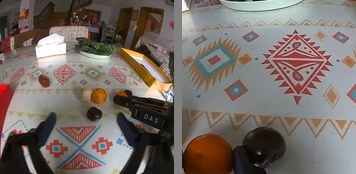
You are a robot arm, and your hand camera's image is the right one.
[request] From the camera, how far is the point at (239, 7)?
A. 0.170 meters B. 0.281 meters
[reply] B
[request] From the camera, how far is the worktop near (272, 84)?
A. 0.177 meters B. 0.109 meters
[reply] A
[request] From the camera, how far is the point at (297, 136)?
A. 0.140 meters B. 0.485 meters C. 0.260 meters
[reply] A
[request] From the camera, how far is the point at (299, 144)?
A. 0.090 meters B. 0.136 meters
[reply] B
